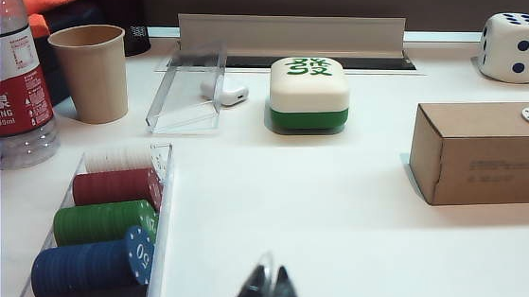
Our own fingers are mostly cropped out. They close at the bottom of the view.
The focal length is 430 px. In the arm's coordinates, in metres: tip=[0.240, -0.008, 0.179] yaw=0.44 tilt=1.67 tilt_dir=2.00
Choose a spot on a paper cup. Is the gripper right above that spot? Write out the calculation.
Paper cup: pixel (89, 49)
Spot straight below the gripper: below the picture
Offset right in the picture ≈ -0.215 m
Offset up in the picture ≈ 0.350 m
Picture right, in the arm's axes = (cos(yaw), sin(yaw)) = (cos(0.44), sin(0.44)) = (0.905, 0.426)
Picture up, in the arm's axes = (-sin(yaw), cos(yaw)) = (-0.426, 0.905)
Move = offset right * picture right + offset up * picture up = -0.215 * (0.905, 0.426) + 0.350 * (-0.426, 0.905) = (-0.344, 0.225) m
New position = tip + move = (0.240, -0.008) + (-0.344, 0.225) = (-0.104, 0.217) m
Length of the move = sqrt((-0.344)^2 + 0.225^2) = 0.411 m
Lined up (within 0.02 m)? 0.411 >= 0.02, so no
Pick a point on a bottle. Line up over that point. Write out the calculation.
Bottle: pixel (28, 127)
Spot straight below the gripper: below the picture
Offset right in the picture ≈ -0.246 m
Offset up in the picture ≈ 0.278 m
Picture right, in the arm's axes = (cos(yaw), sin(yaw)) = (cos(0.44), sin(0.44)) = (0.905, 0.426)
Picture up, in the arm's axes = (-sin(yaw), cos(yaw)) = (-0.426, 0.905)
Move = offset right * picture right + offset up * picture up = -0.246 * (0.905, 0.426) + 0.278 * (-0.426, 0.905) = (-0.341, 0.147) m
New position = tip + move = (0.240, -0.008) + (-0.341, 0.147) = (-0.101, 0.139) m
Length of the move = sqrt((-0.341)^2 + 0.147^2) = 0.371 m
Lined up to begin with (within 0.02 m)? 0.371 >= 0.02, so no
